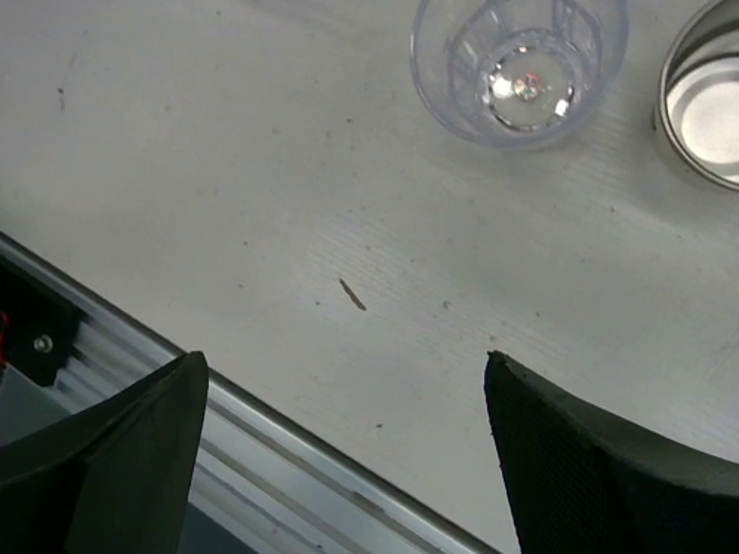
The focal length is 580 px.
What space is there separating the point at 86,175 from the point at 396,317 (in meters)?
0.25

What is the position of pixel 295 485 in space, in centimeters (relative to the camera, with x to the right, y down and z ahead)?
(-4.7, 13.2, 36.7)

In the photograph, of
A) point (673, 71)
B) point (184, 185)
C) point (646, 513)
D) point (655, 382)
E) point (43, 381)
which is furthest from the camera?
point (43, 381)

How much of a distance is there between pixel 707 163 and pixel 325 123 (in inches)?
8.00

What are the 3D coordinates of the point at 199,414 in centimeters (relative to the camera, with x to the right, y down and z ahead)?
(-4.2, 3.4, 14.1)

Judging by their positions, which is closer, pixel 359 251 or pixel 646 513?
pixel 646 513

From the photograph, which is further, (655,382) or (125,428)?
(655,382)

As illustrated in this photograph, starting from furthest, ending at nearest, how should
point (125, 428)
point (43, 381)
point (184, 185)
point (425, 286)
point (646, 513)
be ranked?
point (43, 381) > point (184, 185) > point (425, 286) > point (125, 428) > point (646, 513)

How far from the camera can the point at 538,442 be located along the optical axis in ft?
0.36

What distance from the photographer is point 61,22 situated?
1.357 feet

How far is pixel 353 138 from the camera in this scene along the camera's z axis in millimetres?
343

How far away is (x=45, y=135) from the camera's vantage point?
425 millimetres

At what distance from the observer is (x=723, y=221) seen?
28.2 centimetres

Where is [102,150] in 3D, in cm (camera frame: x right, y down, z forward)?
(-19.0, -9.0, 40.7)

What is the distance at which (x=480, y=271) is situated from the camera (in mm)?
323

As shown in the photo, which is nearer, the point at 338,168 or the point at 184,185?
the point at 338,168

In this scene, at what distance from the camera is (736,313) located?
283mm

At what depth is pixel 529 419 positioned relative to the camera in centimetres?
11.3

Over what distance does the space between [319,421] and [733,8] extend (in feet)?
0.95

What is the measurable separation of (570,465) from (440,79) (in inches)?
10.24

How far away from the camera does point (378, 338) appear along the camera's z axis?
34.5 centimetres

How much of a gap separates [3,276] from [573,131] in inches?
15.97

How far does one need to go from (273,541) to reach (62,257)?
0.840 ft
